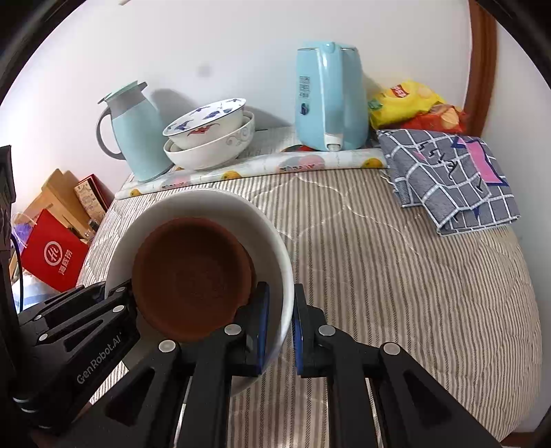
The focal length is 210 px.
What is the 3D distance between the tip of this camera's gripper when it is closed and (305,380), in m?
0.123

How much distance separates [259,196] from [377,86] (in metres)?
0.386

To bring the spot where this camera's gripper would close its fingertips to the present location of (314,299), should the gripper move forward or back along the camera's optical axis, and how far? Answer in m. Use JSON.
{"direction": "forward", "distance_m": 0.100}

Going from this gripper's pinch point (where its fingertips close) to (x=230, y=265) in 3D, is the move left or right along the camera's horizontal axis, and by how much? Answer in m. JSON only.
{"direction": "left", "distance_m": 0.029}

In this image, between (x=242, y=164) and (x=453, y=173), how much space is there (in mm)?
366

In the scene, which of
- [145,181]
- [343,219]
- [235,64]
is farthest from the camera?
[145,181]

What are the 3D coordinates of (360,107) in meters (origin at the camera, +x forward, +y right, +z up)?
(0.301, 0.138, 0.221)

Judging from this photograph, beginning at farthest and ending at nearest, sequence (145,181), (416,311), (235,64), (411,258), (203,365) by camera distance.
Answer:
(145,181), (235,64), (411,258), (416,311), (203,365)

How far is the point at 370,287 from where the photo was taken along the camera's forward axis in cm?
22.4

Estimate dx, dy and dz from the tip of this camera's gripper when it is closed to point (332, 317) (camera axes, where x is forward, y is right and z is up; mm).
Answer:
(83, 56, -53)

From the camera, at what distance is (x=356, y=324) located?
20.3 cm

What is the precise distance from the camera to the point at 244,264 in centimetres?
11.2

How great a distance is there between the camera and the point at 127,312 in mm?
81

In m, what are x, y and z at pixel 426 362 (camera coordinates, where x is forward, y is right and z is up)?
(0.158, 0.160, -0.139)

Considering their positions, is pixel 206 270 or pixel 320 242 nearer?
pixel 206 270

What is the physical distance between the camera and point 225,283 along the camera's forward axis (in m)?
0.118

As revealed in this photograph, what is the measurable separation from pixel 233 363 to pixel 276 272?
56mm

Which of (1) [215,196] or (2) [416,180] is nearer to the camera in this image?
(1) [215,196]

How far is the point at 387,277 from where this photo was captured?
227 mm

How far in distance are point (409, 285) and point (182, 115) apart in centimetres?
58.8

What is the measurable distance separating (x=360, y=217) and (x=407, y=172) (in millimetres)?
98

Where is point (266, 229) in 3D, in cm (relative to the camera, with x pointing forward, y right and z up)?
(10.5, -0.7, 0.3)

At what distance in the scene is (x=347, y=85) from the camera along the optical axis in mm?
264

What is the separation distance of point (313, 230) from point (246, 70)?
38.2cm

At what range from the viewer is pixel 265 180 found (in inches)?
13.97

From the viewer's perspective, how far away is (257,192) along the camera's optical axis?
0.342 metres

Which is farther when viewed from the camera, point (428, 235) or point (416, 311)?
point (428, 235)
